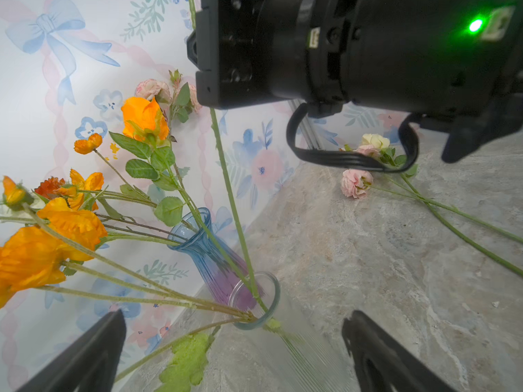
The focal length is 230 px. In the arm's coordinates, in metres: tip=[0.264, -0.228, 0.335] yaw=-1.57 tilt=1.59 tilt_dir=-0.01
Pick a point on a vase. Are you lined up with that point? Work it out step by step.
Vase: pixel (296, 352)
Spot straight below the gripper: below the picture
Error right in the picture ~ -0.047 m
Error up in the picture ~ 0.123 m
Picture right, in the arm's axes = (cos(yaw), sin(yaw)) = (cos(-1.57), sin(-1.57)) = (0.001, -1.000)
Picture up, in the arm's axes = (-sin(yaw), cos(yaw)) = (1.000, 0.001)
Move = error right * picture right + error up * picture up = -0.047 * (0.001, -1.000) + 0.123 * (1.000, 0.001) = (0.123, 0.047) m
Goal = tip + move = (0.264, -0.228) + (0.123, 0.047) = (0.387, -0.181) m
Distance to move = sqrt(0.123**2 + 0.047**2) = 0.132 m
Lined up (within 0.02 m)? 0.132 >= 0.02, so no
